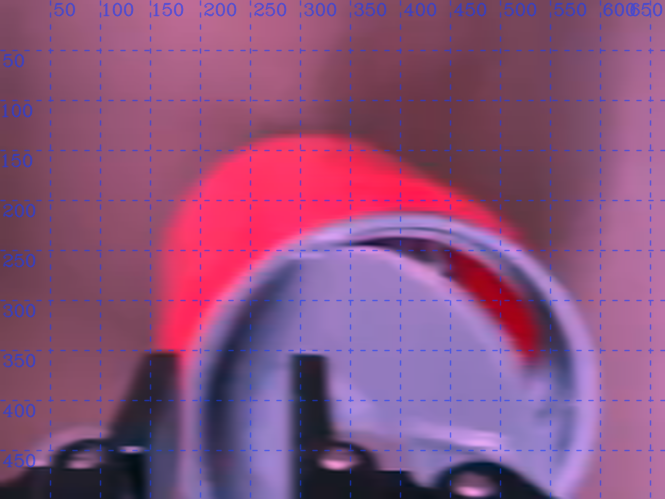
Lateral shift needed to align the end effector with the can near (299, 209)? 1.4 centimetres to the right.
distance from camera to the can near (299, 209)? 33.2 centimetres or so.
